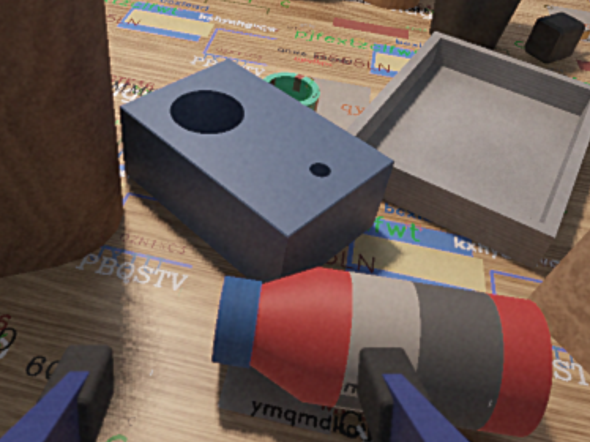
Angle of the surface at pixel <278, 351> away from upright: 28°
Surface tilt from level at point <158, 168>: 90°
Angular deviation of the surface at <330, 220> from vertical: 0°
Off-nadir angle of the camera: 45°
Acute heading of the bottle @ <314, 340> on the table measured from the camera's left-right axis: 4°
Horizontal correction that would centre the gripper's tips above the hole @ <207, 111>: 6 in
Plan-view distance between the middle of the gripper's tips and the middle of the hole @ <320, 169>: 5 in
